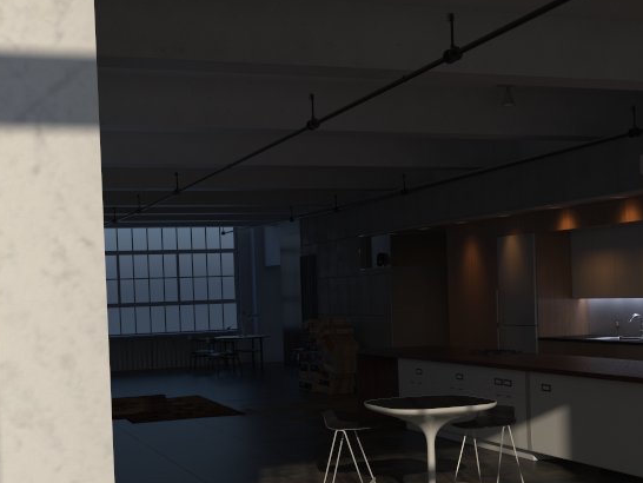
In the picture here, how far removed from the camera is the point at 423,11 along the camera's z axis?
8411mm

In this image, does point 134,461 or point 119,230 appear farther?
point 119,230

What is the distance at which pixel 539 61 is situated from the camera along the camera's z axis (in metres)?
8.76

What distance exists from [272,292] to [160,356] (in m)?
3.34

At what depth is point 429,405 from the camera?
703cm

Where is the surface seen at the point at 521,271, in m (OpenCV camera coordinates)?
(2.72, 0.41, 14.17)

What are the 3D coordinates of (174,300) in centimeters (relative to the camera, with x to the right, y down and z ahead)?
(-377, 154, 2683)

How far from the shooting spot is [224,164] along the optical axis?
1379cm

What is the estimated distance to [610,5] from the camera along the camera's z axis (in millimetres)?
8552

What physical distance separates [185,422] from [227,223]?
11.6 m

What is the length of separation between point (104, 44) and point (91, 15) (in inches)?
237

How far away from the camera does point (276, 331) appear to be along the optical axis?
27200 mm

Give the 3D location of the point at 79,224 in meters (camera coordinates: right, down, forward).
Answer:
(-0.39, -0.03, 1.67)

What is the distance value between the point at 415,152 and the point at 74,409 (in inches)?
524

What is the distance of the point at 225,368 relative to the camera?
2494 cm

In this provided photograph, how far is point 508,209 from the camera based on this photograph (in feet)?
44.8

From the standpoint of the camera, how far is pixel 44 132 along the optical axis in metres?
1.66

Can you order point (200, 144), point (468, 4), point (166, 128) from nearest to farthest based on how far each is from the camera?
point (468, 4)
point (166, 128)
point (200, 144)

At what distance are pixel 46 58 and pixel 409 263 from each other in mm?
15999

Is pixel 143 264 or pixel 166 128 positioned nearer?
pixel 166 128

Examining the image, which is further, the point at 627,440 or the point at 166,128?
the point at 166,128

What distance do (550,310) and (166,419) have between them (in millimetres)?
5609

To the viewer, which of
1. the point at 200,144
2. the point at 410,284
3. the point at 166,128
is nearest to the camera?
the point at 166,128
